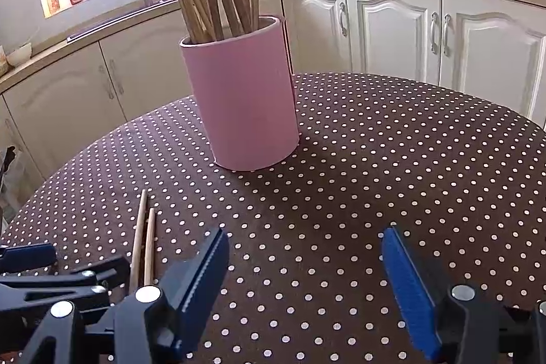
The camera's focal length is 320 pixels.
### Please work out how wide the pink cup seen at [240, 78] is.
7.7 cm

